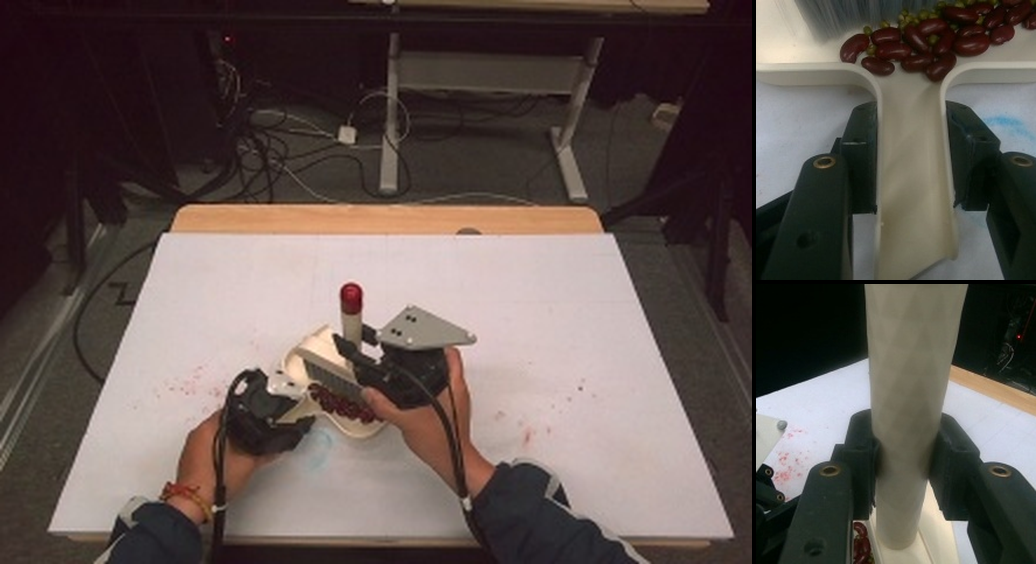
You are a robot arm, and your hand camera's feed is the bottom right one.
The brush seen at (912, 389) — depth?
~71 mm
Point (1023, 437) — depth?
~346 mm
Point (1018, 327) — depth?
~1698 mm
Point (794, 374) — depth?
~1063 mm
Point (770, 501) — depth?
~184 mm
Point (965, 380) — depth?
~504 mm
